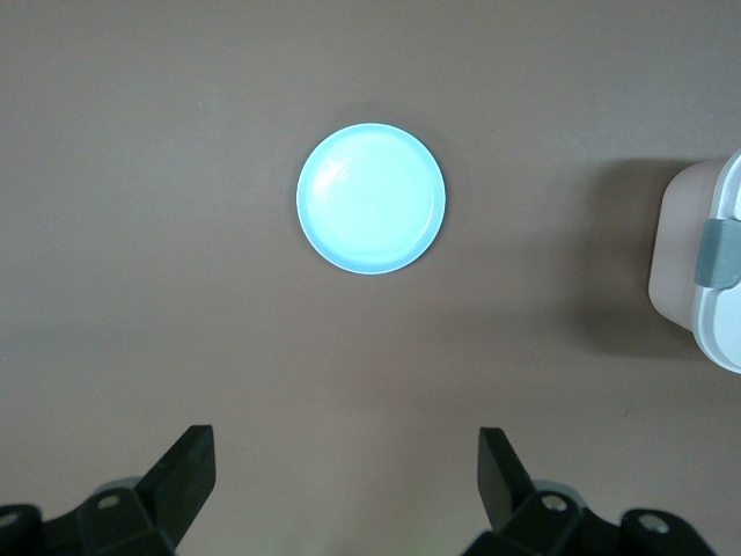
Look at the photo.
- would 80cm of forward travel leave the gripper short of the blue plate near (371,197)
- no
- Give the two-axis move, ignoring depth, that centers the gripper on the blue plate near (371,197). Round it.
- 1cm to the right, 13cm up
